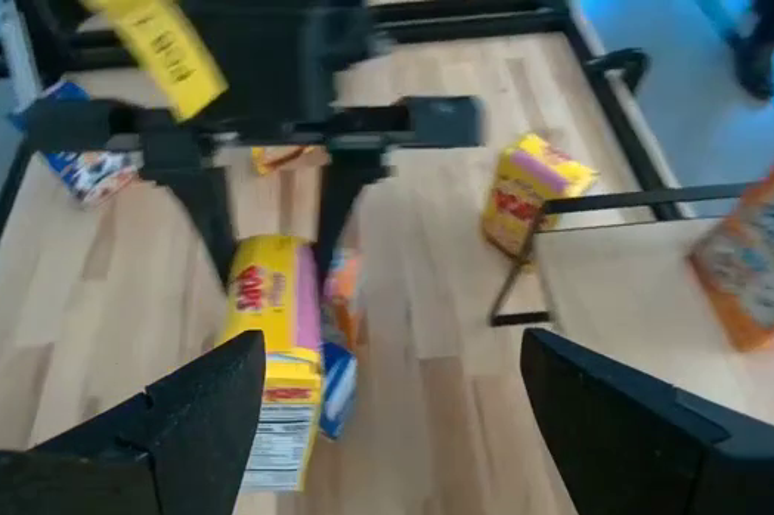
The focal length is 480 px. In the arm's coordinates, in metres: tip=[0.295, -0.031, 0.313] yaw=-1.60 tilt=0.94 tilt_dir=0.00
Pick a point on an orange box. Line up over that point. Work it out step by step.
Orange box: pixel (752, 258)
Where the gripper would land: (384, 513)
Offset right in the image ≈ 0.207 m
Offset up in the image ≈ 0.106 m
Image right, in the arm's axes = (cos(yaw), sin(yaw)) = (cos(-1.60), sin(-1.60)) = (-0.029, -1.000)
Image up, in the arm's axes = (-sin(yaw), cos(yaw)) = (1.000, -0.029)
Move = offset right * image right + offset up * image up = 0.207 * (-0.029, -1.000) + 0.106 * (1.000, -0.029) = (0.100, -0.210) m
New position = tip + move = (0.295, -0.031) + (0.100, -0.210) = (0.395, -0.241) m
Distance to move = sqrt(0.100^2 + (-0.210)^2) = 0.233 m
Lined up already (within 0.02 m)? 0.233 >= 0.02, so no
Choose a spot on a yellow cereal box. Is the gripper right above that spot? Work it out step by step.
Yellow cereal box: pixel (274, 282)
Where the gripper would land: (384, 513)
Offset right in the image ≈ -0.047 m
Offset up in the image ≈ 0.059 m
Image right, in the arm's axes = (cos(yaw), sin(yaw)) = (cos(-1.60), sin(-1.60)) = (-0.029, -1.000)
Image up, in the arm's axes = (-sin(yaw), cos(yaw)) = (1.000, -0.029)
Move = offset right * image right + offset up * image up = -0.047 * (-0.029, -1.000) + 0.059 * (1.000, -0.029) = (0.060, 0.045) m
New position = tip + move = (0.295, -0.031) + (0.060, 0.045) = (0.355, 0.014) m
Distance to move = sqrt(0.060^2 + 0.045^2) = 0.075 m
Lined up (within 0.02 m)? 0.075 >= 0.02, so no
